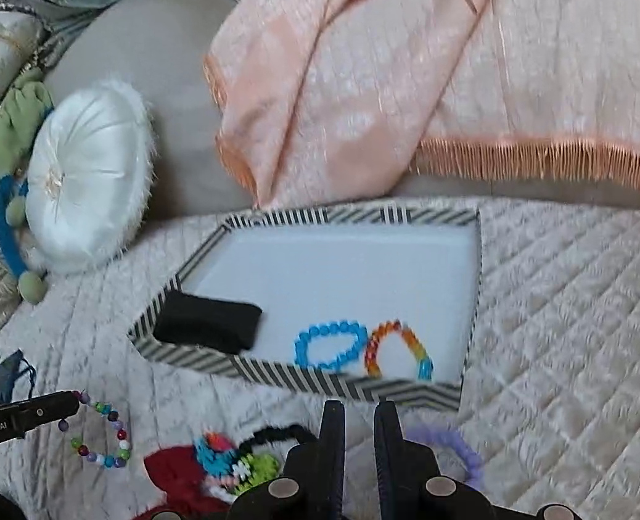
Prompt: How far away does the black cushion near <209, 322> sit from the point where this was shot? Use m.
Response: 0.343 m or so.

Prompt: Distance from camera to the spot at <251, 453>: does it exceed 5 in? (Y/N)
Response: Y

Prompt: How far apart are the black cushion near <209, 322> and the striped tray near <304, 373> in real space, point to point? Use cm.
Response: 12.1 cm

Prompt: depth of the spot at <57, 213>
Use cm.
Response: Around 60.8 cm.

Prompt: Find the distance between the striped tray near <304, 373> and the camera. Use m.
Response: I'd say 0.270 m.

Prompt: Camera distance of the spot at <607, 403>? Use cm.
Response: Maybe 20.2 cm.

